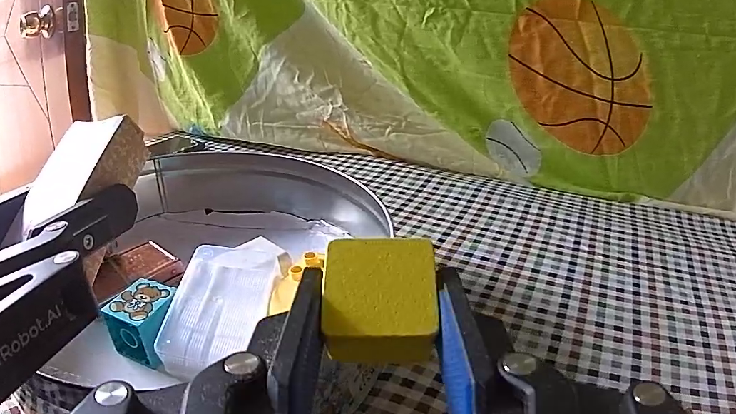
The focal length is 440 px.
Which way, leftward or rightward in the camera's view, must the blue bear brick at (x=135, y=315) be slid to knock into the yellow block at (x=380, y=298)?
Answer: rightward
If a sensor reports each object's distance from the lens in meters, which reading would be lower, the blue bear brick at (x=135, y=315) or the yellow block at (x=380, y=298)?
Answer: the yellow block
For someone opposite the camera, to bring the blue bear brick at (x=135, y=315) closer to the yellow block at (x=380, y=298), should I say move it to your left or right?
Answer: left
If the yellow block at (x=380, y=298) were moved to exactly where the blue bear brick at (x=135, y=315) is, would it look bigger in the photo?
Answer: no
